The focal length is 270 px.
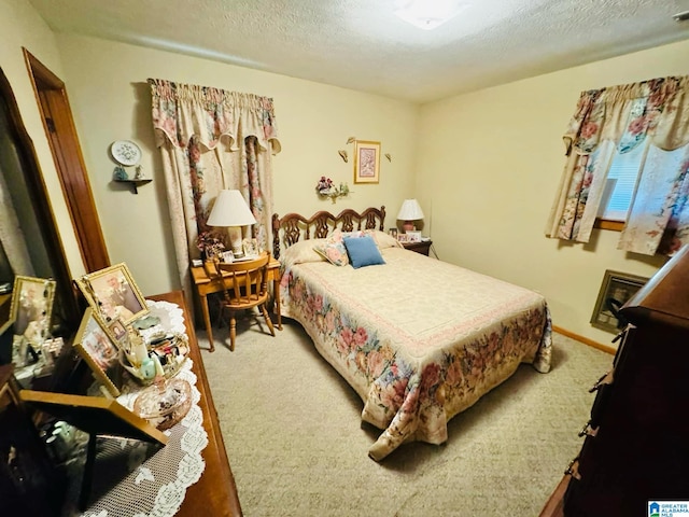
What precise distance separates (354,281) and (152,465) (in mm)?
1760

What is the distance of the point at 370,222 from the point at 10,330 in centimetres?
320

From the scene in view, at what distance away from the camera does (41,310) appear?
2.85ft

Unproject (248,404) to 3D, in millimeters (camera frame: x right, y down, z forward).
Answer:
(-649, 983, 1827)

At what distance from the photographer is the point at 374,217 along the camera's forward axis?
3.62 meters

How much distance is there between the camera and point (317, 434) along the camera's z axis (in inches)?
63.9

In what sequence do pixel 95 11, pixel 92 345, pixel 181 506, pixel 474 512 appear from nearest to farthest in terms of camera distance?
pixel 181 506, pixel 92 345, pixel 474 512, pixel 95 11

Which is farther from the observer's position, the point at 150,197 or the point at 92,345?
the point at 150,197

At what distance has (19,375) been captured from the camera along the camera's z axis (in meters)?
0.74

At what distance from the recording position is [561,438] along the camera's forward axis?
5.32 feet

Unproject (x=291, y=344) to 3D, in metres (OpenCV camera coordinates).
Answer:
(-0.49, 0.79, 2.50)

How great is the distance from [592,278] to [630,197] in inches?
28.2

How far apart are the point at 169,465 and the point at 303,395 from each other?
1.28m

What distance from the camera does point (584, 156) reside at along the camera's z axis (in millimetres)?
2289

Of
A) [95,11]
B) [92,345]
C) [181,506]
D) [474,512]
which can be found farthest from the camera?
[95,11]

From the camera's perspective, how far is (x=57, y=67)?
181 cm

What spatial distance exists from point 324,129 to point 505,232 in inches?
90.0

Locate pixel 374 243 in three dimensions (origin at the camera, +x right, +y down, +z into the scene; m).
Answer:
(0.32, -0.16, 2.92)

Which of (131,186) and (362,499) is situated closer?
(362,499)

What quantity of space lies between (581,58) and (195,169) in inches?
129

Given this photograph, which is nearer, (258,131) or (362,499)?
(362,499)

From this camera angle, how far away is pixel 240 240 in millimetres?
2535

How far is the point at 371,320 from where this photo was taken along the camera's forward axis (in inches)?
68.1
